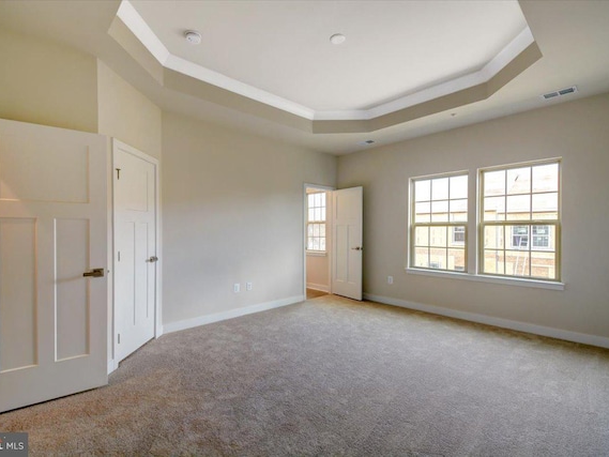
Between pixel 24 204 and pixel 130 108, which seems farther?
pixel 130 108

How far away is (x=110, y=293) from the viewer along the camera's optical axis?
278 cm

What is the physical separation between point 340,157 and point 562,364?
14.8ft

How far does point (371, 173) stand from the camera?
5618 mm

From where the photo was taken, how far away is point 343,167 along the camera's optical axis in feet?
20.0

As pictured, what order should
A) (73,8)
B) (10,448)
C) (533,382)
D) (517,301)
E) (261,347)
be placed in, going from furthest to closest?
(517,301)
(261,347)
(533,382)
(73,8)
(10,448)

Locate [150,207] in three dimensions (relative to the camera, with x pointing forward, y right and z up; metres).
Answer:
(3.49, -1.79, 0.25)

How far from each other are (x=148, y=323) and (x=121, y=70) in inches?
104

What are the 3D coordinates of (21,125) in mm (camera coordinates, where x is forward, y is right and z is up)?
(2138, -2037, 740)

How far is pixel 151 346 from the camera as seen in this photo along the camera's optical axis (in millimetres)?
3343

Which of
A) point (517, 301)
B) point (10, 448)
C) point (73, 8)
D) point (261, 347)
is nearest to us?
point (10, 448)

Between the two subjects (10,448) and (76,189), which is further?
(76,189)

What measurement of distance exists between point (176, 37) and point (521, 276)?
4.87 meters

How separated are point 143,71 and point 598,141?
4840mm

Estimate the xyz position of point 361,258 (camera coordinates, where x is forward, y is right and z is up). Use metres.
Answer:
(5.62, 1.03, -0.55)

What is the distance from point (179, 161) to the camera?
391 centimetres

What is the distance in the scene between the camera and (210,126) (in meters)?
4.22

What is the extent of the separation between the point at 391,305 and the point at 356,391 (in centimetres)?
299

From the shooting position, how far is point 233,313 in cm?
444

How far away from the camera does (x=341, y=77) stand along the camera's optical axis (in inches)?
142

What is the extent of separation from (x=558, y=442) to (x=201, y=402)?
7.77ft

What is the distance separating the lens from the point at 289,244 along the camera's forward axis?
17.2 ft
